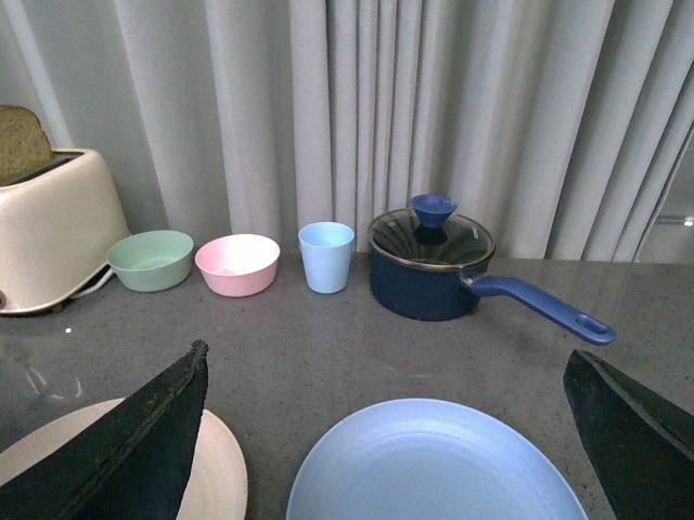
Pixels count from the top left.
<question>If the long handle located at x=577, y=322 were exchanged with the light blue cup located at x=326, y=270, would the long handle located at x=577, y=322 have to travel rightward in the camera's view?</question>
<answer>no</answer>
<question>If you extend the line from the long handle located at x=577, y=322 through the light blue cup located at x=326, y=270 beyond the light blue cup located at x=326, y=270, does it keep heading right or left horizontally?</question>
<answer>left</answer>
